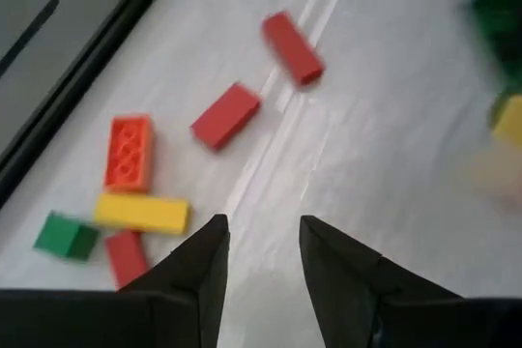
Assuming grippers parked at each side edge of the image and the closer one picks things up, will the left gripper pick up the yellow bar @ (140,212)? Yes.
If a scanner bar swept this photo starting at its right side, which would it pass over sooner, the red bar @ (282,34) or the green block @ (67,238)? The red bar.
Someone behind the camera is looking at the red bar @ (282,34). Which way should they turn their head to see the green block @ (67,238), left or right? Left.
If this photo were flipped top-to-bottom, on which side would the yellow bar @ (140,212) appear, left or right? Left.
